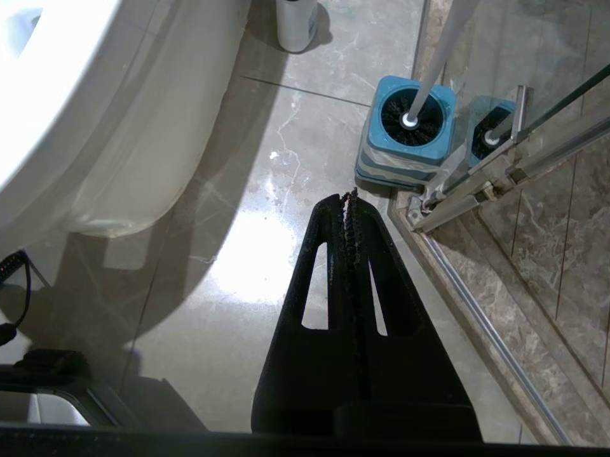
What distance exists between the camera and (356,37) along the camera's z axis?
68.6cm

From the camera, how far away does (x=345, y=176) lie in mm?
648

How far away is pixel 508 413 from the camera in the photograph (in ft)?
1.911

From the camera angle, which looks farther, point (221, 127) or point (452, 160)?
point (221, 127)

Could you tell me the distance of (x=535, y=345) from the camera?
1.833 ft

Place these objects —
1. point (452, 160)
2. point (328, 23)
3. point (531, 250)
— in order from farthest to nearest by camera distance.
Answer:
point (328, 23) → point (531, 250) → point (452, 160)

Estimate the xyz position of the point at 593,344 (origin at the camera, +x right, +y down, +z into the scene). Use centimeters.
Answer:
(41.3, 16.7, 58.7)

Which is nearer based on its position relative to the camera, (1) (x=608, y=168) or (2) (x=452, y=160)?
(2) (x=452, y=160)

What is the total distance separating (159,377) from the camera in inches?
23.12

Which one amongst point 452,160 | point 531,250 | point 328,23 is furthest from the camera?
point 328,23

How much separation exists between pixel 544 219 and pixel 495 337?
0.648ft

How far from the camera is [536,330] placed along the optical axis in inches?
22.21

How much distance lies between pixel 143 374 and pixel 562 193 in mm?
676

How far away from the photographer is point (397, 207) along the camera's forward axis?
0.599 m

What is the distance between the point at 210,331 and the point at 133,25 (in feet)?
1.421

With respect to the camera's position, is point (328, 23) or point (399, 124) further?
point (328, 23)

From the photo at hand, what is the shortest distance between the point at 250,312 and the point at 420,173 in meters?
0.310

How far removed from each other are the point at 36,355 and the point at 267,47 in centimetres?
56.0

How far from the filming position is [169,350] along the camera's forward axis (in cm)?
59.4

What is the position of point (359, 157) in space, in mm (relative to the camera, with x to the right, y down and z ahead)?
(73, -96, 555)

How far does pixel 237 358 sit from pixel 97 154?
0.373 metres

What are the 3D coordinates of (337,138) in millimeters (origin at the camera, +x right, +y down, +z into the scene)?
(51, -143, 656)

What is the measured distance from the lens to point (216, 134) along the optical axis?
25.33 inches
